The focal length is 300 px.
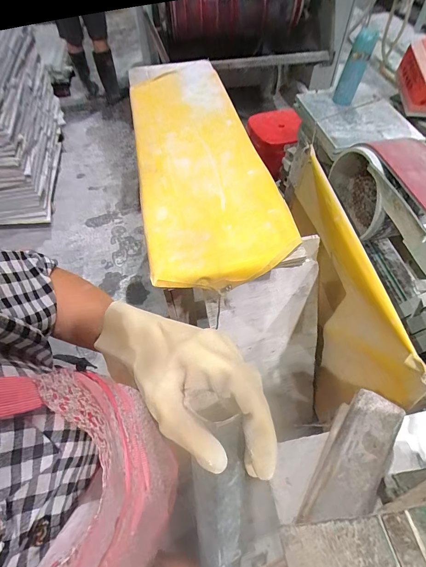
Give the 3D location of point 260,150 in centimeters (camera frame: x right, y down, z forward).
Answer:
(23.3, -65.6, 150.0)

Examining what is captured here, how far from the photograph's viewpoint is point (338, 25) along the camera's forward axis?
6.624 ft

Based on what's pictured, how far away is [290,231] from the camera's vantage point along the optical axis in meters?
0.644

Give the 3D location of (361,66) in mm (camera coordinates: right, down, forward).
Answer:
(498, -727, 1014)

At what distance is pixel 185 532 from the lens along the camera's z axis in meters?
0.961

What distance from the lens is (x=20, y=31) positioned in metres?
1.070

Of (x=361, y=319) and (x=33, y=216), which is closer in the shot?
(x=361, y=319)

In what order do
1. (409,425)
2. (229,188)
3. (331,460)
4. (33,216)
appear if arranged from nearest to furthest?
(331,460)
(409,425)
(229,188)
(33,216)

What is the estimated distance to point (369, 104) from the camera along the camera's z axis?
111.6 cm

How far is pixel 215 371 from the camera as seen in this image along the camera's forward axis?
0.189 metres

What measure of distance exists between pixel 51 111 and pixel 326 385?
80.17 inches

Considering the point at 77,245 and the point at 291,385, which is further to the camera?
the point at 77,245

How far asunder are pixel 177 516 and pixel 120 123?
2383 mm

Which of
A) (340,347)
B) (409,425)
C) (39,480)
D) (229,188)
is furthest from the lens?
(340,347)

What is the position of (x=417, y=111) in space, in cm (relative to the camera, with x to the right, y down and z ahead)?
(73.5, -61.7, 108.9)

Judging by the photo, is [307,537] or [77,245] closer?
[307,537]

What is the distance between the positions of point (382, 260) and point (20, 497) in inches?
40.88

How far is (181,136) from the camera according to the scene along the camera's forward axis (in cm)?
87.0

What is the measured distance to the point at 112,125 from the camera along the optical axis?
90.88 inches

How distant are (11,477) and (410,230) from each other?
2.567 ft

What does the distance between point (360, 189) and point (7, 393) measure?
110.2 cm

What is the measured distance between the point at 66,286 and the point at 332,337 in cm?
75.9

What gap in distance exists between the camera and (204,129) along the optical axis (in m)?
0.922
